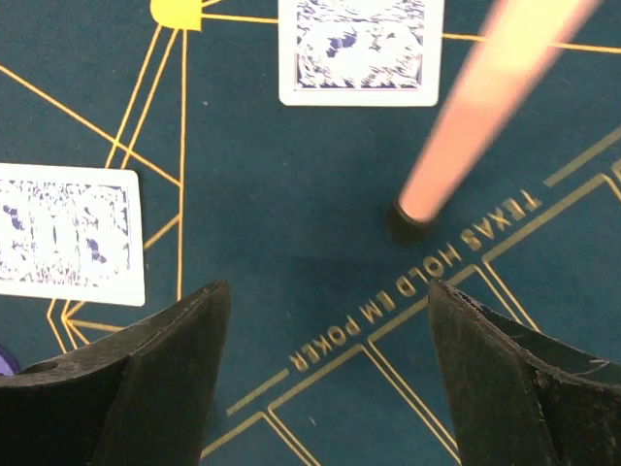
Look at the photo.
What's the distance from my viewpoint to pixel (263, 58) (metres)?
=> 0.176
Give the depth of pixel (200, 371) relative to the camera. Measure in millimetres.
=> 117
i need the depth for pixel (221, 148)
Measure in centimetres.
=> 18.6
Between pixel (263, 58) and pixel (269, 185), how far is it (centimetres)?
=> 5.3
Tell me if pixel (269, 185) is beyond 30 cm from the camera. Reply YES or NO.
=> NO
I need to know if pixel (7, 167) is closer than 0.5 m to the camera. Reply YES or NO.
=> YES
